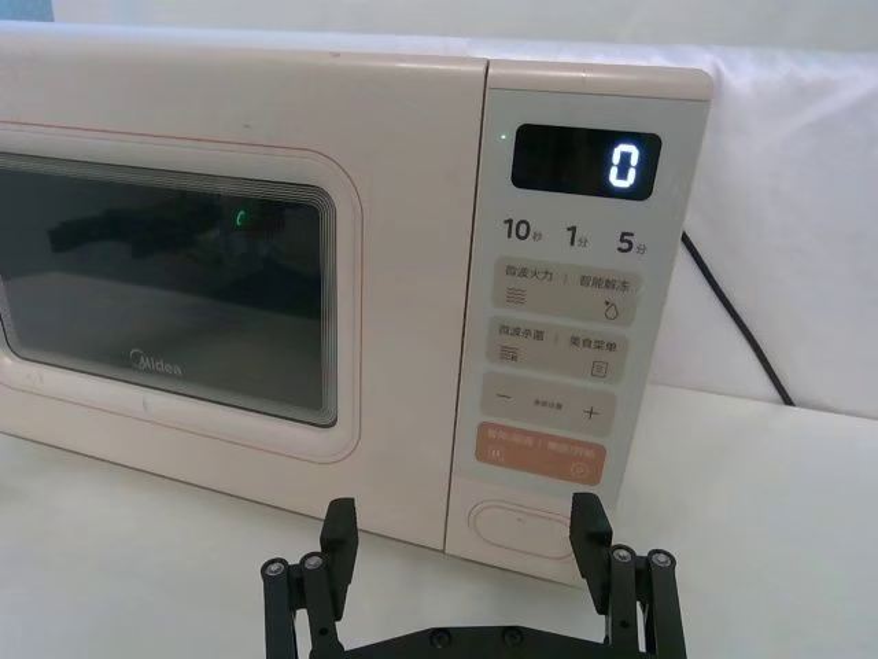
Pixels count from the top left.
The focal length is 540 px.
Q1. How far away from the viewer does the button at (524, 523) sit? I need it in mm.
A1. 268 mm

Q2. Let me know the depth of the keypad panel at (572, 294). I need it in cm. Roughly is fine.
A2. 22 cm

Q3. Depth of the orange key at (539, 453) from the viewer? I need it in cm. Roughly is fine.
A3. 25 cm

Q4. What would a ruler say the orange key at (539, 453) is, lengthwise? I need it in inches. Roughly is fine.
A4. 2 in

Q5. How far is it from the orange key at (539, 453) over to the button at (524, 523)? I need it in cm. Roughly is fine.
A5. 4 cm

